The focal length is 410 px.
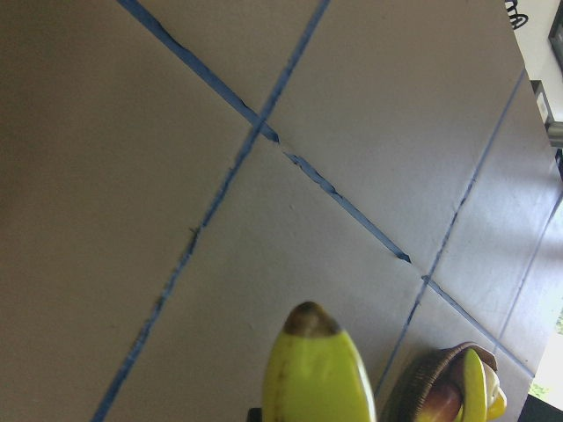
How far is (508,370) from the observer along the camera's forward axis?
0.974m

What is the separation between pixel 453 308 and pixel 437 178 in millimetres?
259

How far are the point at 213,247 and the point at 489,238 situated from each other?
1.894 ft

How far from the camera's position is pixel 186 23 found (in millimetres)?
302

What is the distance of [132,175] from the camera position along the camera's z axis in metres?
0.300

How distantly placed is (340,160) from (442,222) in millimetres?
256

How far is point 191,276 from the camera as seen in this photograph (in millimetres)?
351

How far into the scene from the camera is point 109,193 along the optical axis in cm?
29.3

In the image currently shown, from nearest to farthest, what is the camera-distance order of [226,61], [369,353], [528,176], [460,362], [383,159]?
[226,61] < [383,159] < [369,353] < [460,362] < [528,176]

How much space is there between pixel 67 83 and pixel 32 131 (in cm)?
3.8

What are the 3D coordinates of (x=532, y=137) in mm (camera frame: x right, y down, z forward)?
(475, -143, 772)

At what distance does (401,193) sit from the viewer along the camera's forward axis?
529 mm

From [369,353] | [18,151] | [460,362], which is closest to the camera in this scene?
[18,151]

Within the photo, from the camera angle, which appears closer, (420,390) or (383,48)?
(383,48)

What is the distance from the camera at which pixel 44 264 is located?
0.275 m

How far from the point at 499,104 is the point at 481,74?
8.3 cm

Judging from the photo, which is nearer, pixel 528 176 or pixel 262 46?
pixel 262 46

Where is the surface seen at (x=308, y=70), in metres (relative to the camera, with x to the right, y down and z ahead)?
(0.025, -0.135, 0.386)

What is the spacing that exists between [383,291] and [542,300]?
718 mm

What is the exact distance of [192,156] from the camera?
0.328 m

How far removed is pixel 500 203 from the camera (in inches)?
29.02

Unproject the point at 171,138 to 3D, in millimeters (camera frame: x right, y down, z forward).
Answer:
(-84, -57, 314)

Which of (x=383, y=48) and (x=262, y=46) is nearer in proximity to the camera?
(x=262, y=46)
